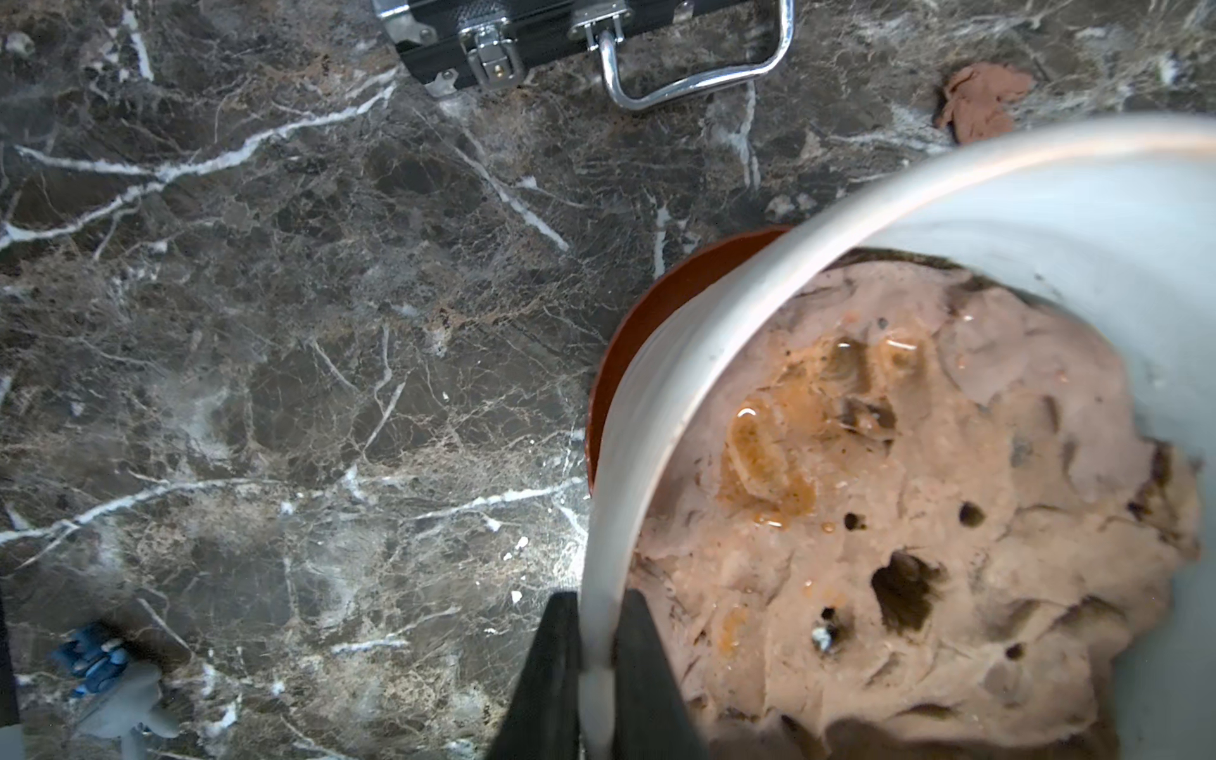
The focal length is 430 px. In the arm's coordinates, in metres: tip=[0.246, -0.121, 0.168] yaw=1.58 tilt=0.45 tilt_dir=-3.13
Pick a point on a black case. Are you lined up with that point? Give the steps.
Black case: pixel (424, 27)
Going straight down, the gripper lands at: (598, 609)
Offset right in the image ≈ -0.078 m
Offset up in the image ≈ 0.194 m
Image right, in the arm's axes = (cos(yaw), sin(yaw)) = (cos(1.58), sin(1.58)) = (-0.009, 1.000)
Image up, in the arm's axes = (-sin(yaw), cos(yaw)) = (-1.000, -0.009)
Move = offset right · image right + offset up · image up = -0.078 · (-0.009, 1.000) + 0.194 · (-1.000, -0.009) = (-0.193, -0.080) m
Goal = tip + move = (0.246, -0.121) + (-0.193, -0.080) = (0.053, -0.201) m
Distance to move = √((-0.193)² + (-0.080)²) = 0.209 m
Lined up (within 0.02 m)? 0.209 ≥ 0.02, so no
